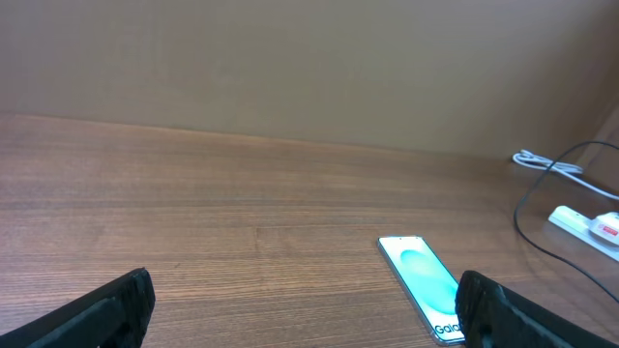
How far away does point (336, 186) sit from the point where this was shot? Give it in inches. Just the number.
20.4

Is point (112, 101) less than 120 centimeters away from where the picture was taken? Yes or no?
yes

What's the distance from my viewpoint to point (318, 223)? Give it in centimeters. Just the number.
42.1

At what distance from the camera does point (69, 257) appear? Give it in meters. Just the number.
0.292

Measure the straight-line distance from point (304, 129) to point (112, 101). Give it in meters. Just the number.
0.348

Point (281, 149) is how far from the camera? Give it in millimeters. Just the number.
598

